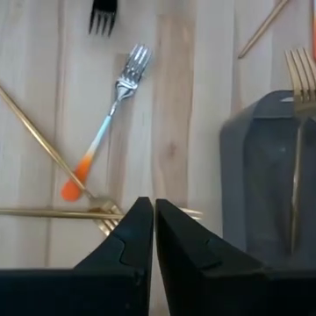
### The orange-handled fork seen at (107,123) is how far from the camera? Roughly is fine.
11 inches

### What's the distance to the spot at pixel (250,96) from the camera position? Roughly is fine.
13 inches

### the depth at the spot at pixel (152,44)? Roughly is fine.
12 inches

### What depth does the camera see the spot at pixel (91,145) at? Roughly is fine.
11 inches

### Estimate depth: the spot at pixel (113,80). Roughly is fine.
12 inches

